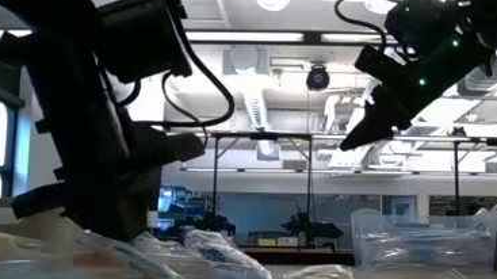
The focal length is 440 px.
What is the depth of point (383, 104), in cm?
51.2
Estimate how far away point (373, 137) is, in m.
0.59
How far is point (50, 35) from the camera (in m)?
0.36
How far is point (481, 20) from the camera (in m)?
0.53
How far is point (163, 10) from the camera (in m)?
0.36
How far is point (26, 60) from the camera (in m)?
0.36
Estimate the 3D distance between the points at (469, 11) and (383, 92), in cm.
14.8
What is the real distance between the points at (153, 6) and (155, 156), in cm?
12.8
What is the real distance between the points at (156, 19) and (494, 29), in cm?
38.7
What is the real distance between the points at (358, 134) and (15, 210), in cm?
41.0
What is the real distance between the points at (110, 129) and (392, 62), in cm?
35.7
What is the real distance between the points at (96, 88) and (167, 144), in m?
0.10
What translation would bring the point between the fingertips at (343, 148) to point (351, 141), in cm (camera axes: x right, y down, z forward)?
1.0, -0.8, -1.3
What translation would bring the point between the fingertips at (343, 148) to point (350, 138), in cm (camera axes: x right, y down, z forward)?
0.8, -1.1, -1.4
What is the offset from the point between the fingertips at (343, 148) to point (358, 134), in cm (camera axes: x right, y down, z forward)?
1.8, -1.6, -2.1
